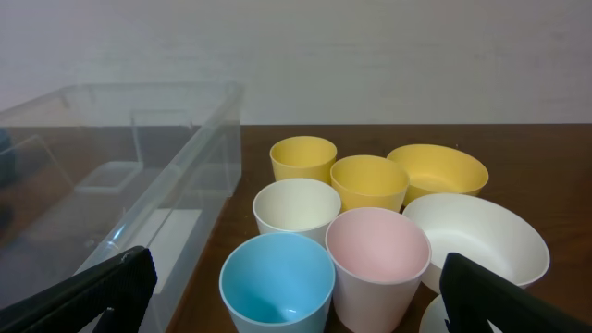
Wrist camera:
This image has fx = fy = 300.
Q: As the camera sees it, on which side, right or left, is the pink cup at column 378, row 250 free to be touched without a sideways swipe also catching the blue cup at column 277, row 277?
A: Right
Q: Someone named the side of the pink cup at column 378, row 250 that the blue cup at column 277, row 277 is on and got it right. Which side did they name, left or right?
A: Left
